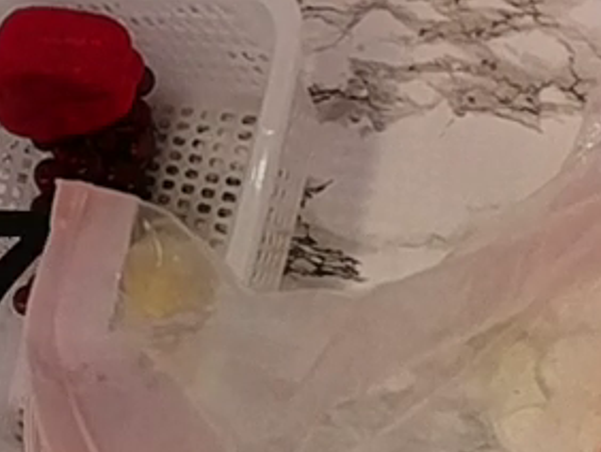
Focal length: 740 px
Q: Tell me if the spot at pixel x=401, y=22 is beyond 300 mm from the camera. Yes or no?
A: yes
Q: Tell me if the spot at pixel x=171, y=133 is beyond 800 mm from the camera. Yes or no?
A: no
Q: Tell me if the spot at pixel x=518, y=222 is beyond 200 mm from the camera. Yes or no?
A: yes
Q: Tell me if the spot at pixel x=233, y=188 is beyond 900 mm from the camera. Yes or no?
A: no
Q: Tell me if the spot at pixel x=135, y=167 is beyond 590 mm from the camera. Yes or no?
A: no
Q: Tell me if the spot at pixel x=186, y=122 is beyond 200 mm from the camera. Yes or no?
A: yes
